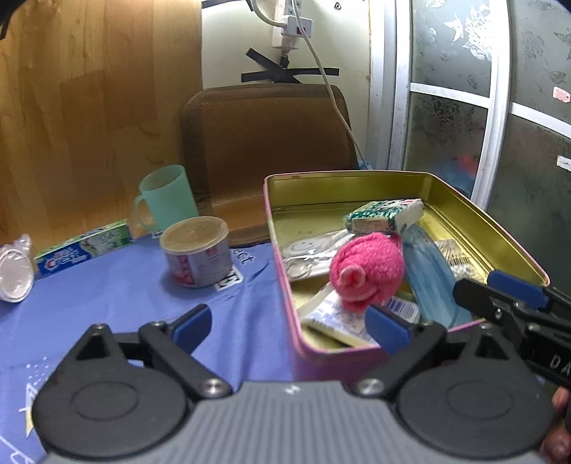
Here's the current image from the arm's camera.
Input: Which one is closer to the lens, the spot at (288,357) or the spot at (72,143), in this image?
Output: the spot at (288,357)
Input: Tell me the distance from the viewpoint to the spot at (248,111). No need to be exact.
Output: ~17 in
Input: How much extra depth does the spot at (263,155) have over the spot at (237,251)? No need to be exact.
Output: ~5 in
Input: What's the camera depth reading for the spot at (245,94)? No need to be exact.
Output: ~17 in
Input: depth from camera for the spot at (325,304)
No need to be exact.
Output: ~10 in
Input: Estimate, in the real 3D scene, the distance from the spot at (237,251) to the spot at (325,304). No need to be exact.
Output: ~6 in
